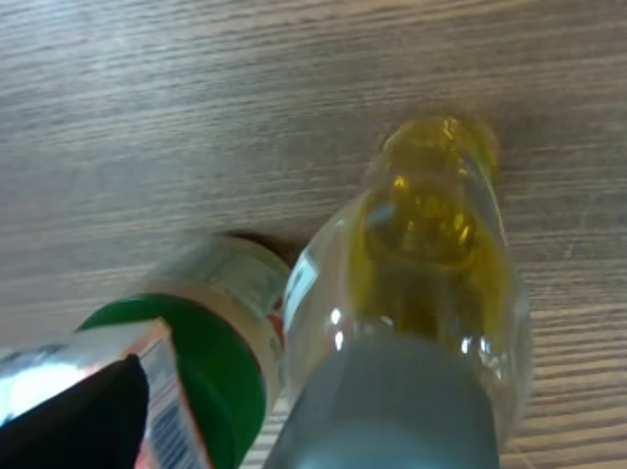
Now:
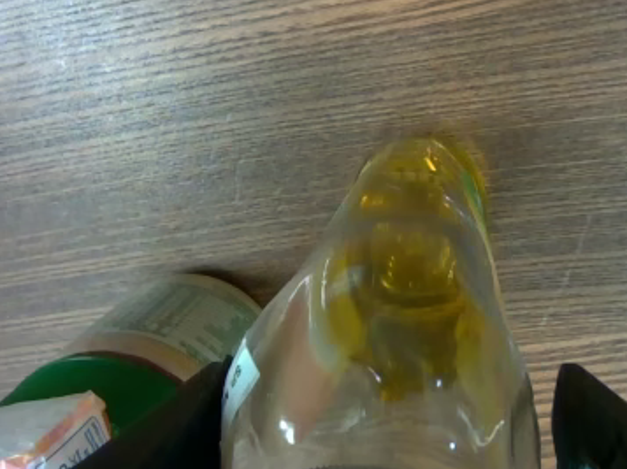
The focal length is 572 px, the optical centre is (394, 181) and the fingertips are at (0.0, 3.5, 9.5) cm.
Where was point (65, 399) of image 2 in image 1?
[138, 323]
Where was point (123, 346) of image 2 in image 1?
[177, 291]
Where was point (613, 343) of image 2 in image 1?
[610, 312]
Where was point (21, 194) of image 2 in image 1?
[78, 159]
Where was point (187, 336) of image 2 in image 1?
[231, 286]
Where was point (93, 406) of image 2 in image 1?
[162, 331]
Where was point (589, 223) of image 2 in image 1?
[591, 202]
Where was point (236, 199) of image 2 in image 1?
[273, 169]
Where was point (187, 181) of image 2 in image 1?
[229, 152]
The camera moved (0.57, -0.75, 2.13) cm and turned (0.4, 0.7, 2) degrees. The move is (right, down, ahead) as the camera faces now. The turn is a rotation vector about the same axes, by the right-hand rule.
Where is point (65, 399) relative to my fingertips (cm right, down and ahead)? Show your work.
In image 1: (138, 323)
Lens distortion: small
Corrected for the turn = (138, 323) rotated by (-0.4, -0.7, -2) degrees = (134, 337)
Shift in x = 134 - 65 = 69 px
Pixels from centre = 134 - 394 = -260 px
Depth = (focal length * move right - pixels from centre * move ahead) / shift = (572 * 0.57 - (-260) * 2.13) / 69 = (326.04 - (-553.8)) / 69 = 879.84 / 69 = 12.8 cm
Right of the camera = (x - centre x) * depth / focal length = (65 - 394) * 12.8 / 572 = -7.4 cm
Down from the camera = (y - centre y) * depth / focal length = (399 - 181) * 12.8 / 572 = 4.9 cm
Offset = (right, down, depth) - fingertips = (-7.4, 4.9, 12.8) - (0.0, 3.5, 9.5) = (-7.4, 1.4, 3.3) cm
If I closed now, would that point be between the fingertips? no
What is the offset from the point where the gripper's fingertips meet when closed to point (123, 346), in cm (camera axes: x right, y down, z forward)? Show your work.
In image 1: (177, 291)
Lens distortion: small
Corrected for the turn = (177, 291) rotated by (-0.4, -0.7, -2) degrees = (173, 303)
Shift in x = 173 - 123 = 50 px
Pixels from centre = 173 - 394 = -221 px
Depth = (focal length * move right - pixels from centre * move ahead) / shift = (572 * 0.57 - (-221) * 2.13) / 50 = (326.04 - (-470.73)) / 50 = 796.77 / 50 = 15.9 cm
Right of the camera = (x - centre x) * depth / focal length = (123 - 394) * 15.9 / 572 = -7.5 cm
Down from the camera = (y - centre y) * depth / focal length = (346 - 181) * 15.9 / 572 = 4.6 cm
Offset = (right, down, depth) - fingertips = (-7.5, 4.6, 15.9) - (0.0, 3.5, 9.5) = (-7.5, 1.1, 6.4) cm
If I closed now, would that point be between the fingertips? no
